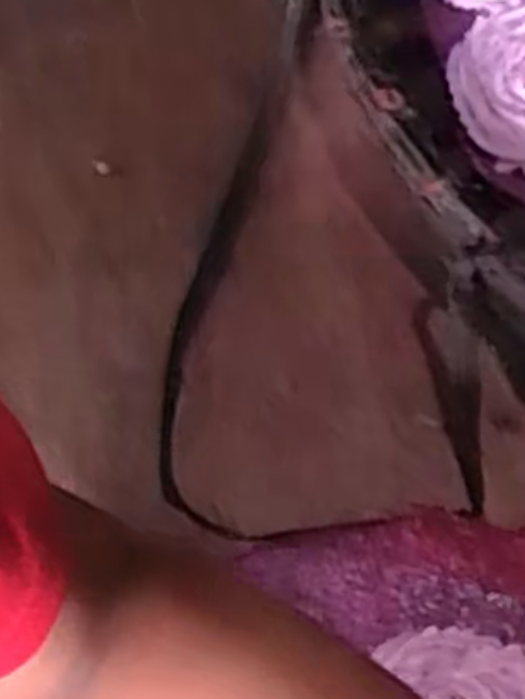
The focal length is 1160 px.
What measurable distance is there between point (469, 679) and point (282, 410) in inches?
5.32

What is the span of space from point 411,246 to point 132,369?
0.14m

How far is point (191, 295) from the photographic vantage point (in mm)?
515

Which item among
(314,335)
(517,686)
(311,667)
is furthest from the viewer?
(314,335)

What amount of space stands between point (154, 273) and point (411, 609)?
0.18 meters

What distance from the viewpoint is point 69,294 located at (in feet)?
1.68

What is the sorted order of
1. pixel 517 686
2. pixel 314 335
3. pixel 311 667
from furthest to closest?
pixel 314 335 > pixel 517 686 > pixel 311 667

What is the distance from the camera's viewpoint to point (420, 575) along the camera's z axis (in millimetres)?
479

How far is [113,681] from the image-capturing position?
347mm

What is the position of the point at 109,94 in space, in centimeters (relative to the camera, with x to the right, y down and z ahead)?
(-7.0, -11.6, 53.9)

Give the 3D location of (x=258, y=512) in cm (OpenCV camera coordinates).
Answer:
(-0.2, 6.8, 48.5)

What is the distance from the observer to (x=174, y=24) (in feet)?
1.80

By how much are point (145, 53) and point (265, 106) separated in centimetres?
6.1

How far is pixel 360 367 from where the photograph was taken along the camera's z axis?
1.678 ft

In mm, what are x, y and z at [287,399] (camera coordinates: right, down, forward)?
(10, 22, 504)

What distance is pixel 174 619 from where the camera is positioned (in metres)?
0.36

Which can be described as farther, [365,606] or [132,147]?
[132,147]

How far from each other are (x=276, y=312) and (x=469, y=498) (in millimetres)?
115

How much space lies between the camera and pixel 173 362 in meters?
0.51

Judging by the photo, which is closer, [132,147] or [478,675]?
[478,675]

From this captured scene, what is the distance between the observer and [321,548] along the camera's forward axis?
1.577 ft

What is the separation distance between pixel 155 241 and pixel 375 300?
10.1 centimetres

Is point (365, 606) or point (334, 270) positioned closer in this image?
point (365, 606)
